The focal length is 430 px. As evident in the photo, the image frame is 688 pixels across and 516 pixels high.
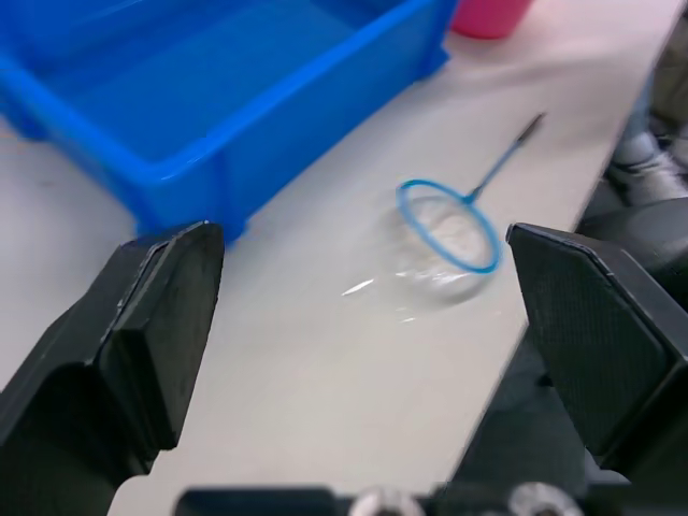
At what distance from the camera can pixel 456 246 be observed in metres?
0.251

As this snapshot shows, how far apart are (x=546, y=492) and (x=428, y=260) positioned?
0.198 metres

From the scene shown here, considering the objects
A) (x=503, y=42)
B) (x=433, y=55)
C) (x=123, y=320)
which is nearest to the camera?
(x=123, y=320)

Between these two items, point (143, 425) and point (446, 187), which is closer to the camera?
point (143, 425)

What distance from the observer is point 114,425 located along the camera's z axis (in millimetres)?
60

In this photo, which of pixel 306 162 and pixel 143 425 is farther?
pixel 306 162

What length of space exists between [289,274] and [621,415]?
0.609 feet

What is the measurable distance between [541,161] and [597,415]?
0.876 ft

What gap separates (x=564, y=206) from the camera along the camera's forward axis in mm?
273

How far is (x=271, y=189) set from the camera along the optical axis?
0.251m

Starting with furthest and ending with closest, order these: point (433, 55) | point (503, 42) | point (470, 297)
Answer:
point (503, 42)
point (433, 55)
point (470, 297)

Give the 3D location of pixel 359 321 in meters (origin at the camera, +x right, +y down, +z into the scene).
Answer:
(0.010, 0.035, 0.221)

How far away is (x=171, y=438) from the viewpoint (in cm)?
6.8

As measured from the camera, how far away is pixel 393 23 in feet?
0.748

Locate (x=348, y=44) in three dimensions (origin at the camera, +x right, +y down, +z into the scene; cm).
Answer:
(0.4, -10.7, 21.3)

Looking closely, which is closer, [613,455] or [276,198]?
[613,455]

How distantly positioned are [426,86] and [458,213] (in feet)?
0.428

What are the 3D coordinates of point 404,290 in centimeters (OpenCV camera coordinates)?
(3.5, 1.9, 23.3)

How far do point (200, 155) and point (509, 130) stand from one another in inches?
9.51

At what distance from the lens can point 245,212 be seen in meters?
0.241

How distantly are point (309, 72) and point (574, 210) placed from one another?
19.2cm

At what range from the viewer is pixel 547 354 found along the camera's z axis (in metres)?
0.082

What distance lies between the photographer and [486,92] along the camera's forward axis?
340 mm
